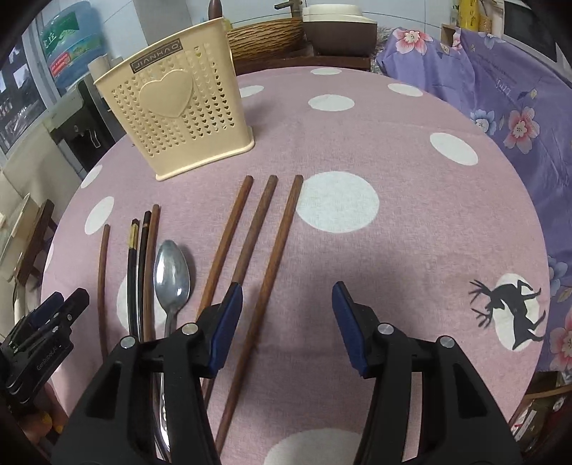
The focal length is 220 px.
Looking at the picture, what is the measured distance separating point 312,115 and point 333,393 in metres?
0.301

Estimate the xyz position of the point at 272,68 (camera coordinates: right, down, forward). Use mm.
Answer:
(-44, -518, 560)

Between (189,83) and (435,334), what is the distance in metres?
0.279

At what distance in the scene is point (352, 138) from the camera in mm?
227

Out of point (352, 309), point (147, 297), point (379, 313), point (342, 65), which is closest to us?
point (352, 309)

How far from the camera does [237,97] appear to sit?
188 millimetres

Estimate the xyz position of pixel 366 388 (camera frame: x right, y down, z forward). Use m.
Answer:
(0.046, 0.091, 0.097)

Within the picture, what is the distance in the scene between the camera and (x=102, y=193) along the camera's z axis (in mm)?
263

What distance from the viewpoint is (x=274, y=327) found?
12.8cm

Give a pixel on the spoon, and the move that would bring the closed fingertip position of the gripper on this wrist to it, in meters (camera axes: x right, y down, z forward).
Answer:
(171, 275), offset (-0.083, -0.004, 0.011)

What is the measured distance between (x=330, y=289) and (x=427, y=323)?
7.1 cm

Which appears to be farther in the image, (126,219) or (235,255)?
(126,219)

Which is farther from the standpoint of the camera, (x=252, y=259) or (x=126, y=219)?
(x=126, y=219)

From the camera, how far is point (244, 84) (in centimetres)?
40.4

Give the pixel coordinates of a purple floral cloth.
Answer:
[500, 100]

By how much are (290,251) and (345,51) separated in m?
0.667

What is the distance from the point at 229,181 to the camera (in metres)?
0.211

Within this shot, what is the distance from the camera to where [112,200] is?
0.800 feet

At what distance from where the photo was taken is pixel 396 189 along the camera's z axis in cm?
17.6
